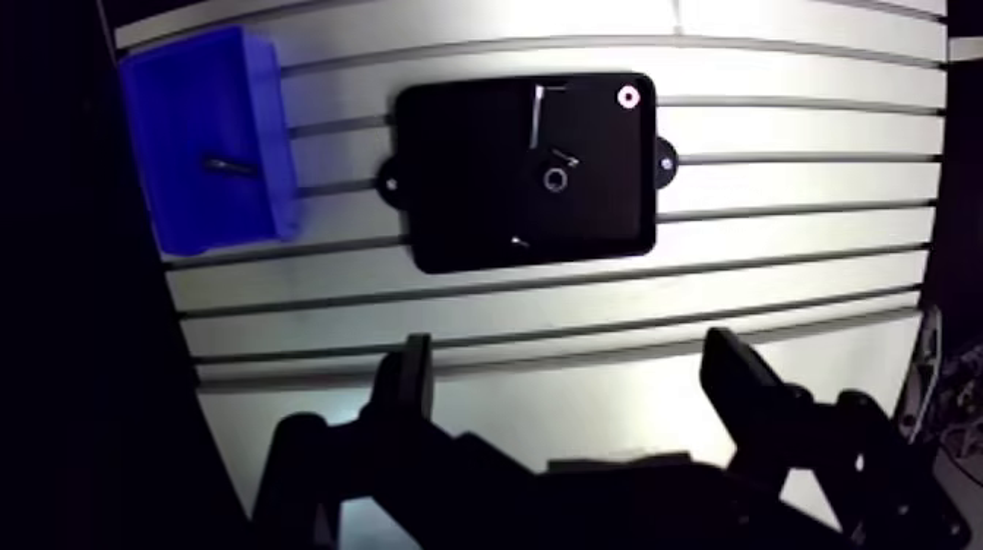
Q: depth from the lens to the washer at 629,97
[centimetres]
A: Around 41.4 centimetres
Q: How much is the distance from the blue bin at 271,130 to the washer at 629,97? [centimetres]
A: Around 27.4 centimetres
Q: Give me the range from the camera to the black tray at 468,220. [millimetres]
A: Around 449 millimetres
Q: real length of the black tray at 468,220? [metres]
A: Around 0.247 metres
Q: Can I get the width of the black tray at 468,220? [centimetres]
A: Around 15.2 centimetres
